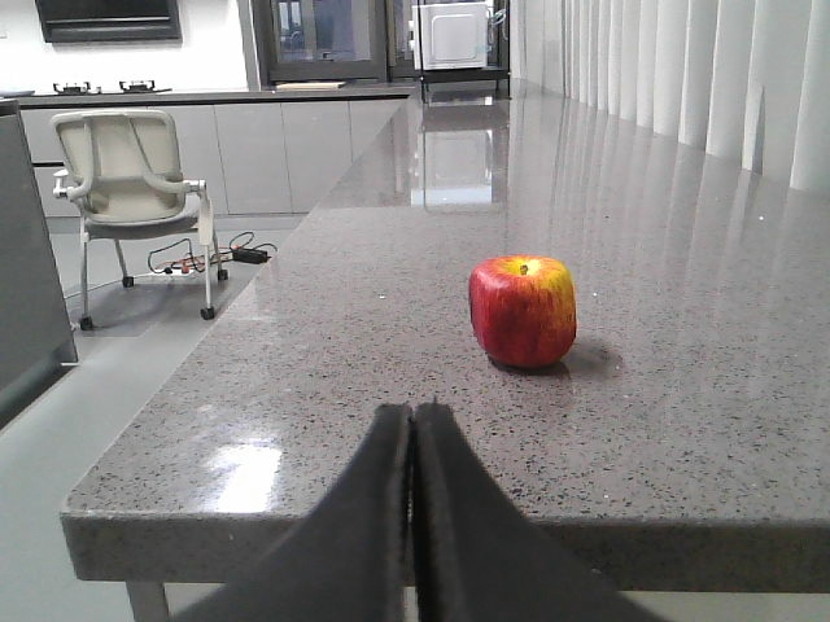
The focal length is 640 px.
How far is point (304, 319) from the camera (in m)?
0.505
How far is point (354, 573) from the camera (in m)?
0.069
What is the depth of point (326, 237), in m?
0.740
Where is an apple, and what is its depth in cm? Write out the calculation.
Pixel: (523, 303)
Endpoints: (522, 255), (522, 367)
Apparent size = 367 - 255 = 112 px
True size: about 7.3 cm
Distance = focal length * true size / apparent size = 640 * 7.3 / 112 = 41.7 cm
